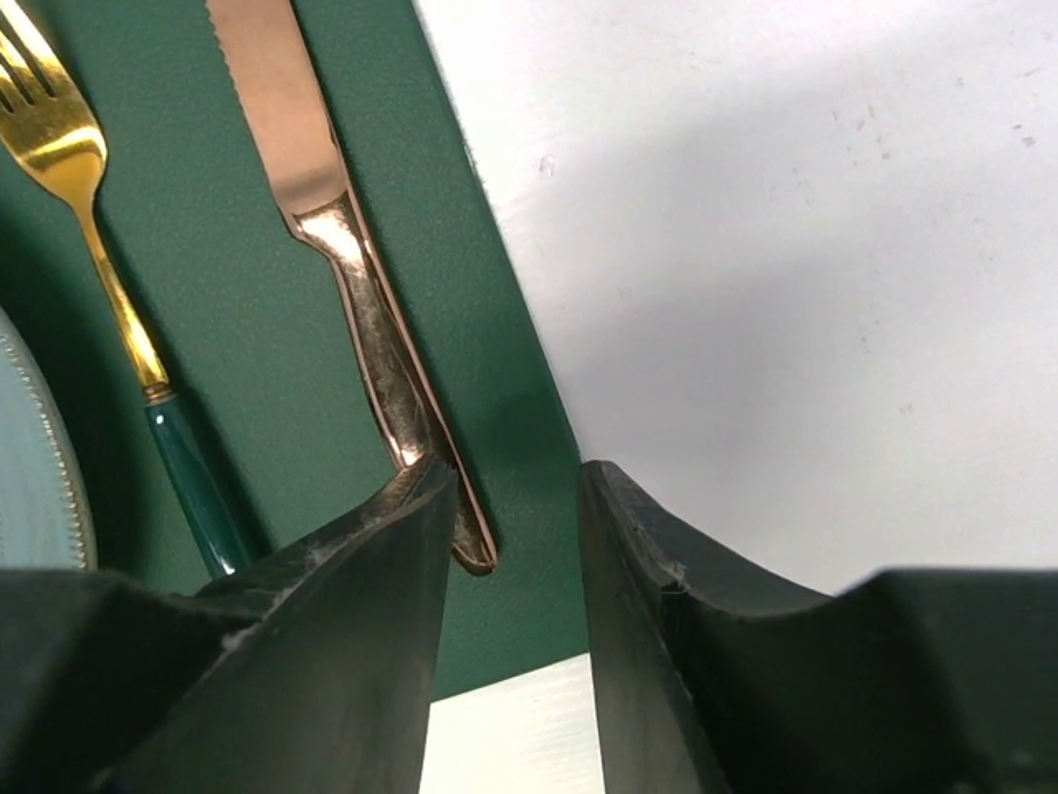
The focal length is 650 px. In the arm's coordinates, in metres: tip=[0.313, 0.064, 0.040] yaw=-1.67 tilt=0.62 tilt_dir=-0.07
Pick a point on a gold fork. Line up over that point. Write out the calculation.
Gold fork: at (50, 128)
Spot straight below the gripper: (517, 434)
Offset right in the picture ≈ -0.112 m
Offset up in the picture ≈ 0.076 m
Picture right, in the arm's axes = (cos(yaw), sin(yaw)) = (cos(-1.67), sin(-1.67)) = (-0.099, -0.995)
Picture up, in the arm's axes = (-sin(yaw), cos(yaw)) = (0.995, -0.099)
Move = offset right × picture right + offset up × picture up = -0.112 × (-0.099, -0.995) + 0.076 × (0.995, -0.099) = (0.087, 0.104) m
Goal = tip + move = (0.313, 0.064) + (0.087, 0.104) = (0.400, 0.168) m
Length of the move = √(0.087² + 0.104²) = 0.136 m
Lined up to begin with (within 0.02 m)? 0.136 ≥ 0.02, so no
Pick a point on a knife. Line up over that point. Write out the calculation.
Knife: at (258, 32)
Spot straight below the gripper: (517, 434)
Offset right in the picture ≈ -0.061 m
Offset up in the picture ≈ 0.098 m
Picture right, in the arm's axes = (cos(yaw), sin(yaw)) = (cos(-1.67), sin(-1.67)) = (-0.099, -0.995)
Picture up, in the arm's axes = (-sin(yaw), cos(yaw)) = (0.995, -0.099)
Move = offset right × picture right + offset up × picture up = -0.061 × (-0.099, -0.995) + 0.098 × (0.995, -0.099) = (0.104, 0.051) m
Goal = tip + move = (0.313, 0.064) + (0.104, 0.051) = (0.417, 0.115) m
Length of the move = √(0.104² + 0.051²) = 0.116 m
Lined up to begin with (within 0.02 m)? 0.116 ≥ 0.02, so no
